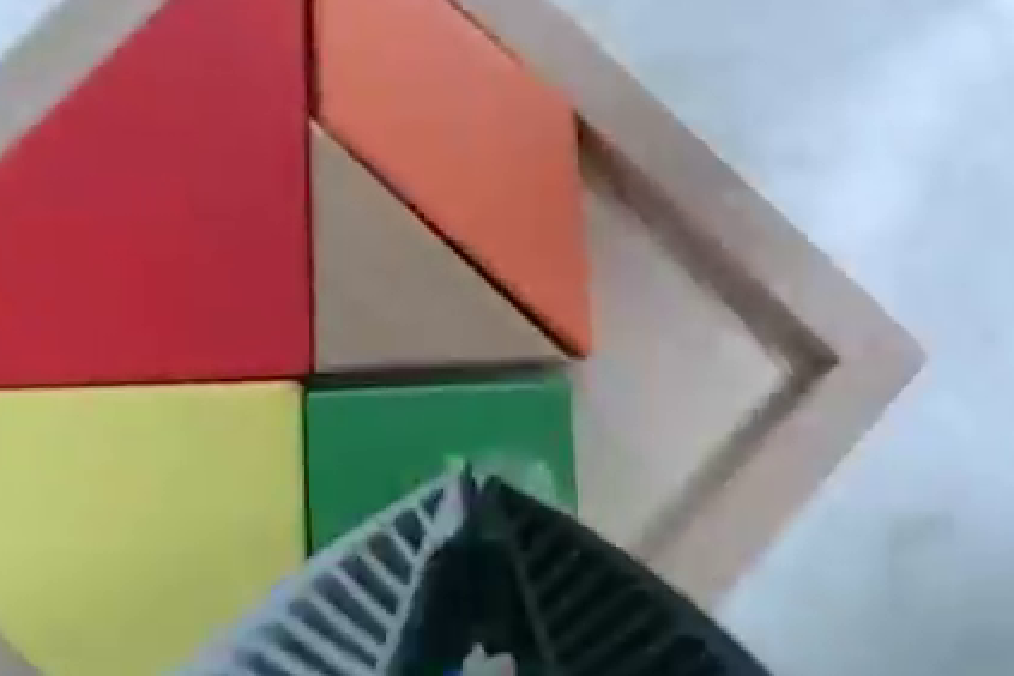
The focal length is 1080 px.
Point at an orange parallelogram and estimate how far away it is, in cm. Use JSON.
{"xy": [456, 123], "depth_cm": 14.6}
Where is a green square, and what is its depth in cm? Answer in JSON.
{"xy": [423, 435], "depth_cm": 14.2}
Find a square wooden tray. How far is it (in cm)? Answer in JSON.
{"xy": [825, 372], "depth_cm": 15.0}
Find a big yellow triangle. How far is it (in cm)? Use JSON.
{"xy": [87, 509], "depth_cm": 13.8}
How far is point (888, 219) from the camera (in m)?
0.16
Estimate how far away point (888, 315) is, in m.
0.15
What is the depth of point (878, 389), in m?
0.15
